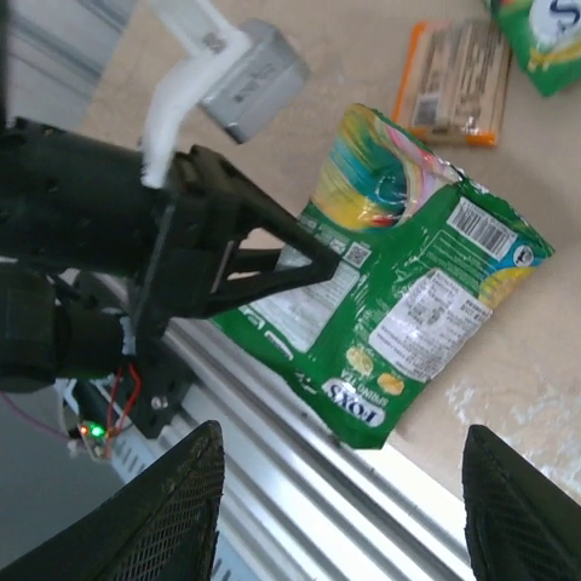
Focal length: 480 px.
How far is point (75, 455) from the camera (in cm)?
45.5
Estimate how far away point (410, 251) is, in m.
0.255
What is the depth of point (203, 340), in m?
0.406
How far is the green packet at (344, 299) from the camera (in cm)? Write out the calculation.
Actual size ≈ 15.1 cm
Edges: (279, 373), (457, 172)
Size in pixels = sqrt((457 - 279)^2 + (373 - 172)^2) = 268 px
Distance = focal length * actual size / size in pixels = 480 * 15.1 / 268 = 27.0 cm
